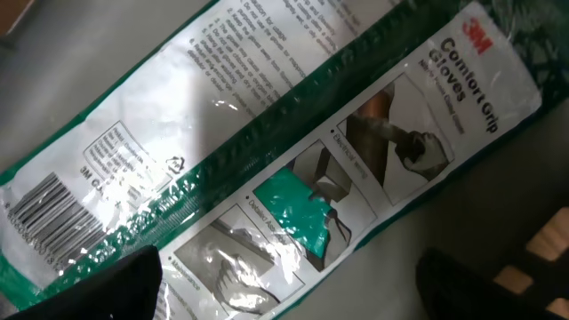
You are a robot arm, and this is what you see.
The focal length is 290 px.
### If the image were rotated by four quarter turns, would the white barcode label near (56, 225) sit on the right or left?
left

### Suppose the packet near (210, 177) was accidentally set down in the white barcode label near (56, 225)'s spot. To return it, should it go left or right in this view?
right

